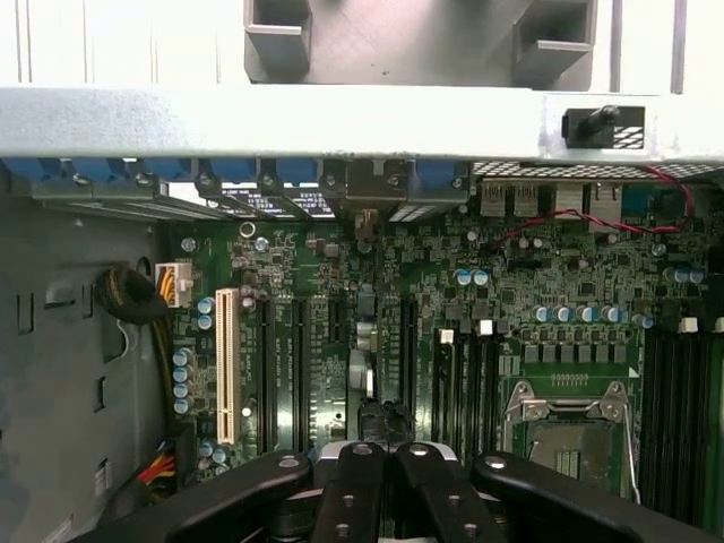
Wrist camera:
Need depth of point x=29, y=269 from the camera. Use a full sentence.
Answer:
Point x=29, y=269 is at a depth of 155 mm.
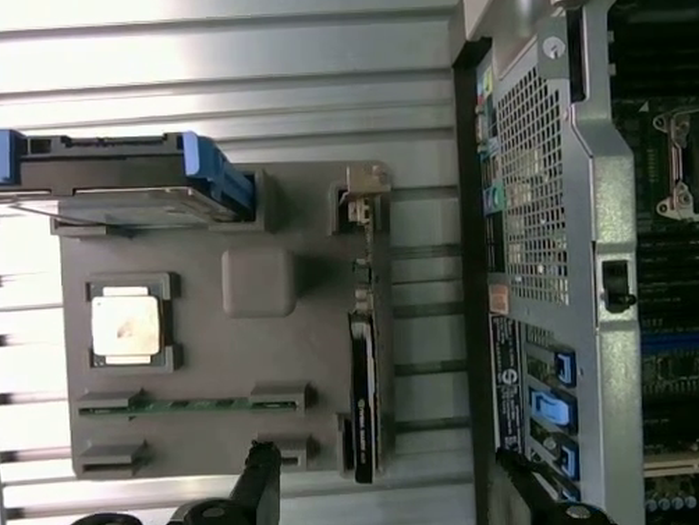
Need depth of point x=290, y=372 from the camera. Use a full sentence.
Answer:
Point x=290, y=372 is at a depth of 369 mm.
